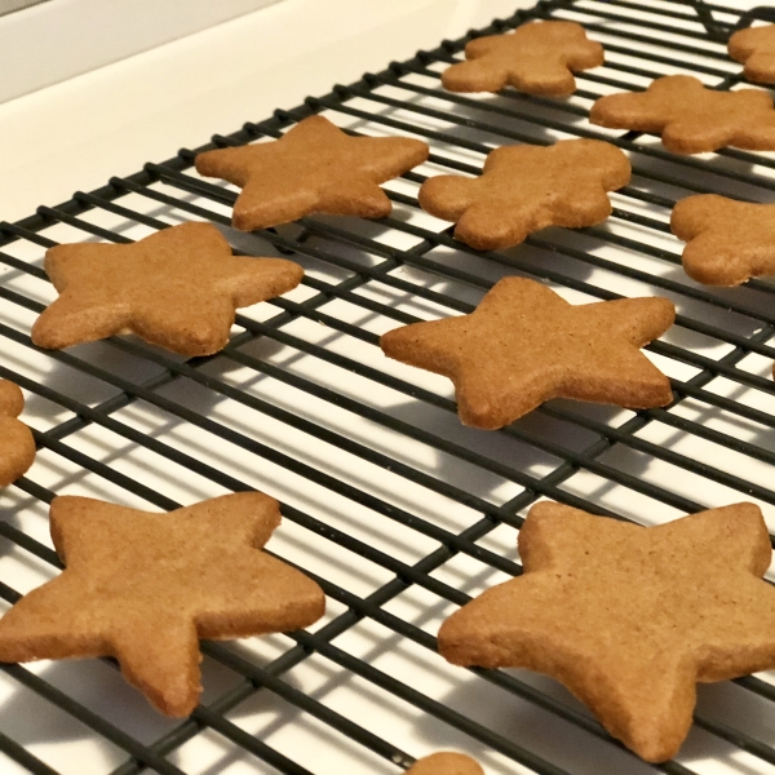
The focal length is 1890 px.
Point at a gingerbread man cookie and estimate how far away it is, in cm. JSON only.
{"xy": [530, 191], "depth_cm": 55.3}
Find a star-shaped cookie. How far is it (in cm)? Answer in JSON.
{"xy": [540, 353], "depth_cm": 48.0}
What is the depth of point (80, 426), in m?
0.487
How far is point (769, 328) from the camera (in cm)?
50.0
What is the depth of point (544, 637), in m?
0.405
